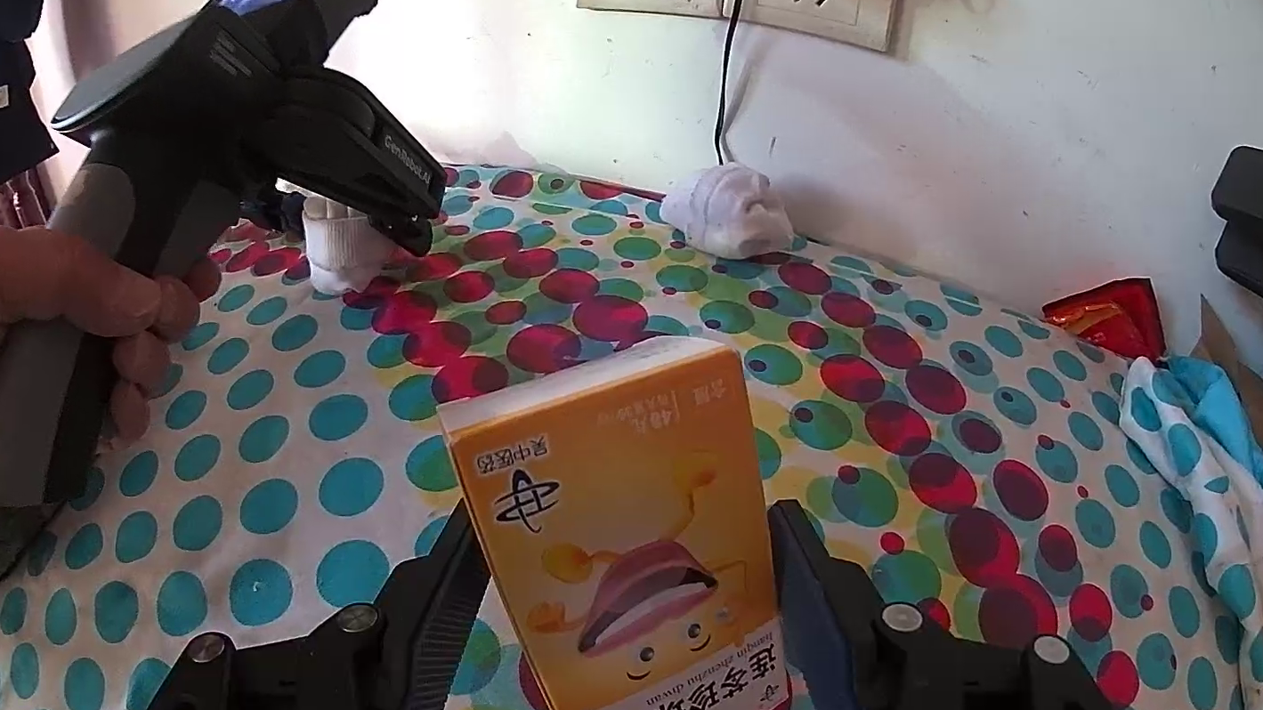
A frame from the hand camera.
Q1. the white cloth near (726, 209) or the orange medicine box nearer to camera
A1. The orange medicine box

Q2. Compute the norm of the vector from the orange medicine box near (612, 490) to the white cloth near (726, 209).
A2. About 218 millimeters

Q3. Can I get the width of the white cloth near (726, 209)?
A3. About 63 millimeters

